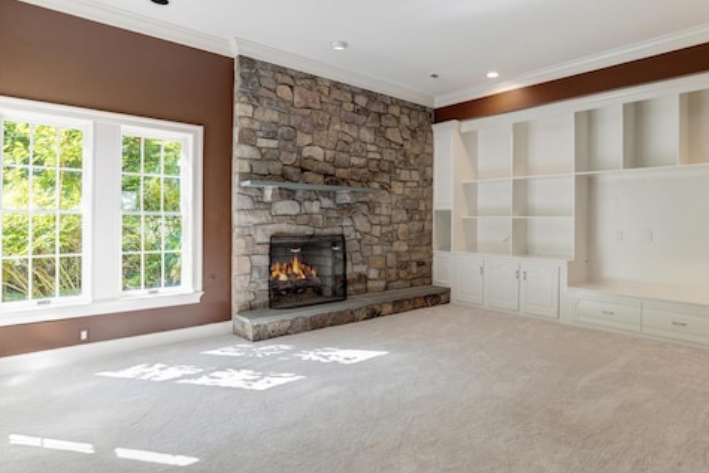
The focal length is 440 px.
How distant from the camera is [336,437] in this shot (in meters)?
2.47

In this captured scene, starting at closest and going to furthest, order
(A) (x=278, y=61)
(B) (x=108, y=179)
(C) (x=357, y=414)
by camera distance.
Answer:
(C) (x=357, y=414) < (B) (x=108, y=179) < (A) (x=278, y=61)

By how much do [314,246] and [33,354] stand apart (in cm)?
273

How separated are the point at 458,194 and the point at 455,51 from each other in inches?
89.4

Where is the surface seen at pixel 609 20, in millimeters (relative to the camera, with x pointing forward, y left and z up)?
(3653, -2281, 1933)

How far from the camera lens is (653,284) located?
4.69m

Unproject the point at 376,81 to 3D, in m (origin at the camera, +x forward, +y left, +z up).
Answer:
(5.72, -0.31, 2.04)

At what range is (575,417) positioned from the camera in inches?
101

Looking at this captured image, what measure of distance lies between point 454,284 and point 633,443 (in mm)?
4061

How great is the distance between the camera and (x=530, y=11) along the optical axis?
11.8ft

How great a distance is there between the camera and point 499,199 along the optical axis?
6.27m

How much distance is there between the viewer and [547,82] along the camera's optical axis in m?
5.06

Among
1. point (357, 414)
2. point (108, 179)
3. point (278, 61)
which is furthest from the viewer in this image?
point (278, 61)

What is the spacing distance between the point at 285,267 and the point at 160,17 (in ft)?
9.02

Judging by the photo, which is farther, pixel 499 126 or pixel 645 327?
pixel 499 126

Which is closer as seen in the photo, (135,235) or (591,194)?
(135,235)

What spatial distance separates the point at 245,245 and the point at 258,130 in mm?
1250

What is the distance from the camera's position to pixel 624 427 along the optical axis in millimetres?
2401

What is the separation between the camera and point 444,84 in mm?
5797

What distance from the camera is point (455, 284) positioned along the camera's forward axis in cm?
624

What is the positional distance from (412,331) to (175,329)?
7.79 feet

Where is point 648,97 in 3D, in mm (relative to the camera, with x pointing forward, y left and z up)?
(4289, -3108, 1466)

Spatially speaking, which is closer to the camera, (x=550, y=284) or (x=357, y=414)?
(x=357, y=414)
